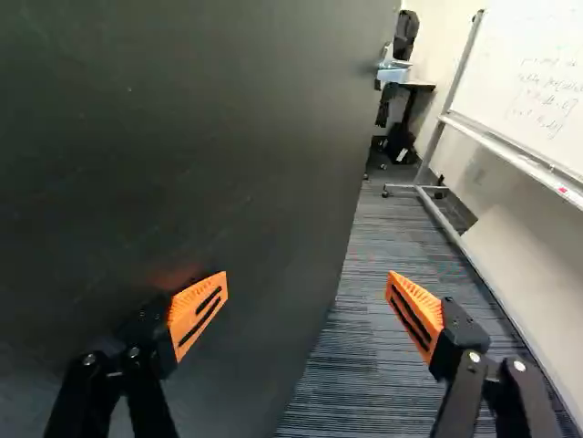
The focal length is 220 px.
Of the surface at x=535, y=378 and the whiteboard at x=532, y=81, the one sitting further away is the whiteboard at x=532, y=81.
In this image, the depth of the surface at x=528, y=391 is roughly 8.5 centimeters.
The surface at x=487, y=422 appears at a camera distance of 77.1 centimeters.
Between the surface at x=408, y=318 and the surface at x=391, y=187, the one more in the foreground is the surface at x=408, y=318.
